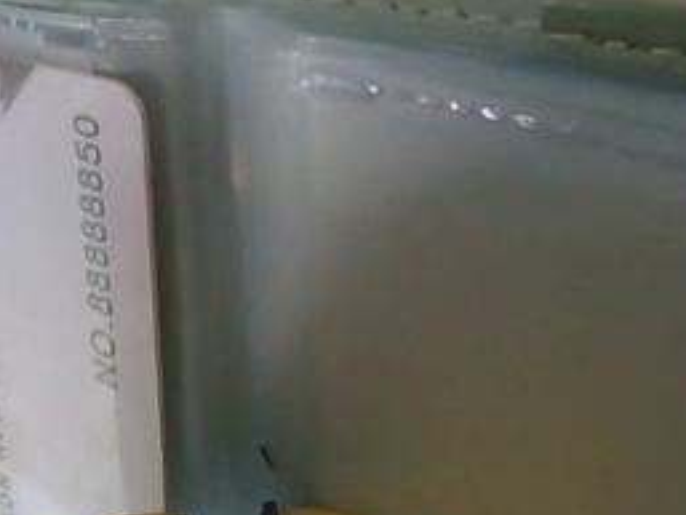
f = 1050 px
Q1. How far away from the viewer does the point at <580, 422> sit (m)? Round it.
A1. 0.08 meters

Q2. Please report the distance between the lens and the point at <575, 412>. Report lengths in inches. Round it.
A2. 3 inches

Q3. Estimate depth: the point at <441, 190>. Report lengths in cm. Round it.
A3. 7 centimeters

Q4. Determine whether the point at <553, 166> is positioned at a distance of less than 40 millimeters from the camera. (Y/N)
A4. N

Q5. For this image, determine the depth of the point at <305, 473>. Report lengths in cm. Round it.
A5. 9 centimeters

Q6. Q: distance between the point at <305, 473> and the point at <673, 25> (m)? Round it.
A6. 0.05 meters

